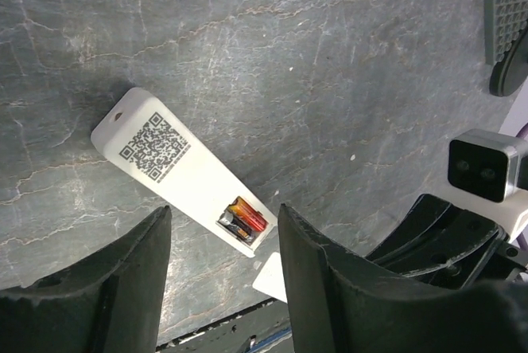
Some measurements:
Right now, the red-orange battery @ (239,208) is 7.2cm from the gripper tips.
